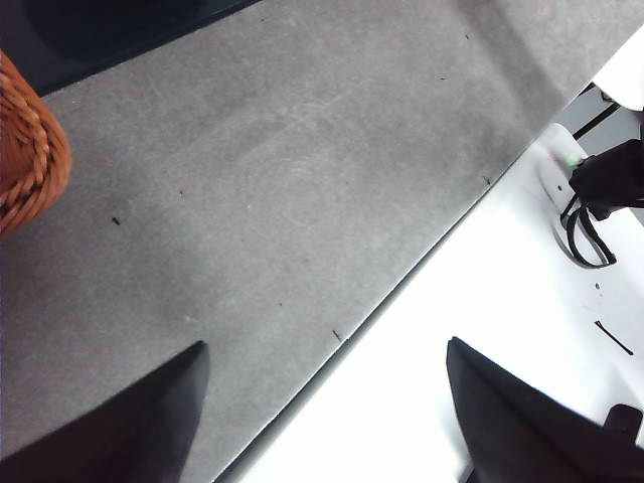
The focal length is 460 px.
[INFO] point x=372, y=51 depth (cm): 40.8
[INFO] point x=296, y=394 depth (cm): 29.2
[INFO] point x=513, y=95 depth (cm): 48.5
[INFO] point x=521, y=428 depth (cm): 8.2
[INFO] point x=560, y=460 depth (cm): 7.1
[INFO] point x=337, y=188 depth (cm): 35.0
